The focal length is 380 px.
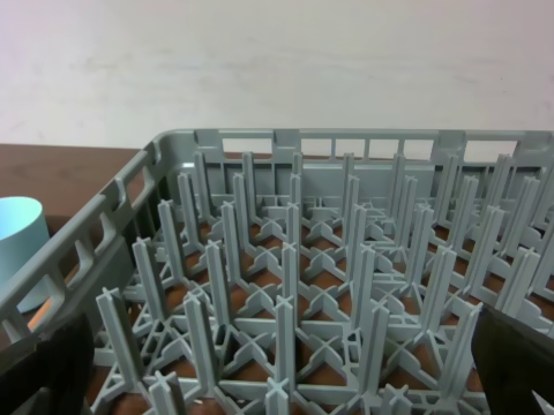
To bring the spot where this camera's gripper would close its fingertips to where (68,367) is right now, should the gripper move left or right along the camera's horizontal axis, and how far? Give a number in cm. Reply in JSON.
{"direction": "left", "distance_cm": 4.9}

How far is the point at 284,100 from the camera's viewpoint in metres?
0.58

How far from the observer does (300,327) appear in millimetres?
293

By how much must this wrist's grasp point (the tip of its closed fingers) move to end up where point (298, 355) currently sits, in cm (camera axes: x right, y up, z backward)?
(1.4, -7.3, -17.6)

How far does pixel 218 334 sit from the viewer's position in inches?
11.37

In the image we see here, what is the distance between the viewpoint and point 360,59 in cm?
53.1

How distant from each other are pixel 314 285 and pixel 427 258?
117 millimetres

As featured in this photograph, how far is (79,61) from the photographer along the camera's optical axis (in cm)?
60.3

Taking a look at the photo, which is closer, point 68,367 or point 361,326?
point 68,367

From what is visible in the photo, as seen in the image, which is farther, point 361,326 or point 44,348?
point 361,326

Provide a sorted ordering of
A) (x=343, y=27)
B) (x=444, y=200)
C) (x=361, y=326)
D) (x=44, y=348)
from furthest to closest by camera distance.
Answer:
(x=343, y=27) → (x=444, y=200) → (x=361, y=326) → (x=44, y=348)

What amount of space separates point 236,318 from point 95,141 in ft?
1.69

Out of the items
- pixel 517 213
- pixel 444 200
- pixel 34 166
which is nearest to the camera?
pixel 517 213

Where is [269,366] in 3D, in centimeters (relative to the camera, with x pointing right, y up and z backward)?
(-0.5, -11.1, -26.2)

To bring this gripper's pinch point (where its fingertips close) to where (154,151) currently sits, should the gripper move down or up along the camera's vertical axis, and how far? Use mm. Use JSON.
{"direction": "up", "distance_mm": 96}

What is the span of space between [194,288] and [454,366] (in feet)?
0.67

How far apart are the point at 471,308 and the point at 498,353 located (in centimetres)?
22.4

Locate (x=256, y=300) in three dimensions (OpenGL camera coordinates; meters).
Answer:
(-0.017, -0.077, -0.314)

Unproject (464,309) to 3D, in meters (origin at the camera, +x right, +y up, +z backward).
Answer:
(0.147, -0.080, -0.291)

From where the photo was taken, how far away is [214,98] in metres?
0.59

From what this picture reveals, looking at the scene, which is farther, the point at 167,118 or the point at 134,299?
the point at 167,118

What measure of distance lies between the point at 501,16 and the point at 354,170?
294mm

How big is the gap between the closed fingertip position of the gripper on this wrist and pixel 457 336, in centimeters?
18.8

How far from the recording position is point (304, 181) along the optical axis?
17.46 inches

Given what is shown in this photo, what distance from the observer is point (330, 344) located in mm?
277

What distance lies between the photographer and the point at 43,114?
2.175 feet

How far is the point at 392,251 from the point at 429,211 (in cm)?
8.5
